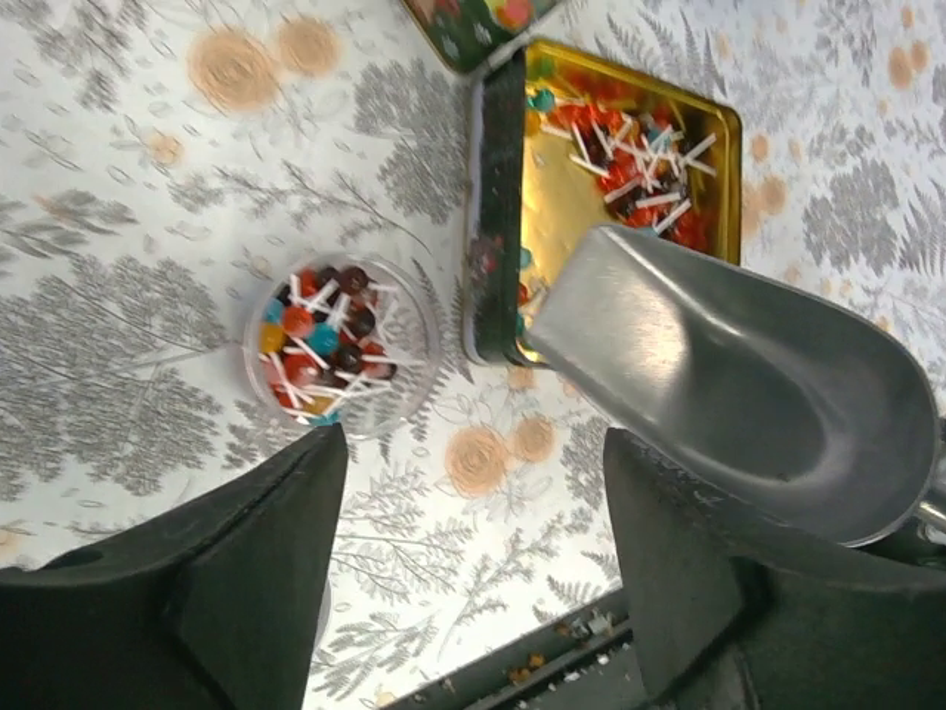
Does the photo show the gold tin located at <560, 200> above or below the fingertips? The gold tin located at <560, 200> appears above the fingertips in the photo.
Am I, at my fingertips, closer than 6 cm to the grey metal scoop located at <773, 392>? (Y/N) N
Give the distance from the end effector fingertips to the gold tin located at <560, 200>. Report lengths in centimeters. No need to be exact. It's 28 cm.
